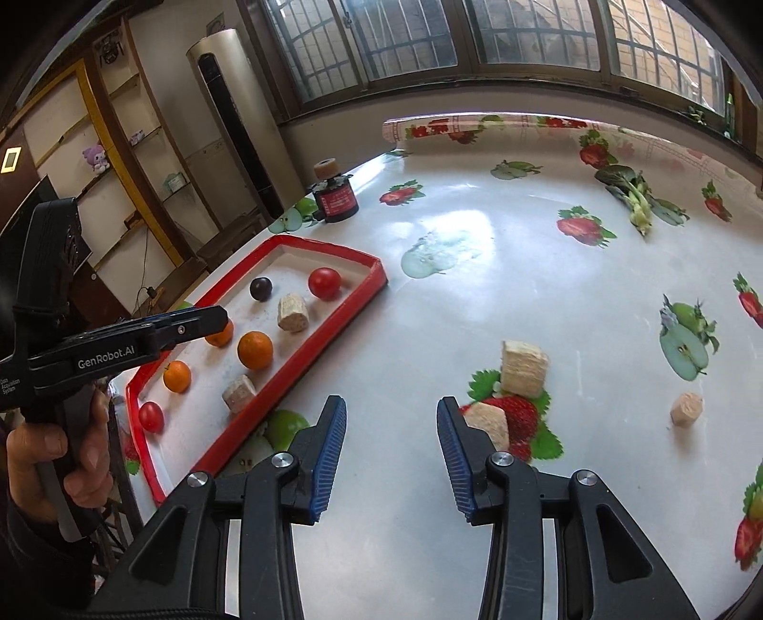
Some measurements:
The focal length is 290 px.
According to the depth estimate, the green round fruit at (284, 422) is 21.4cm from the camera.
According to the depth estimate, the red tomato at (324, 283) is 27.7cm from the camera.
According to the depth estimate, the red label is 39.2cm from the camera.
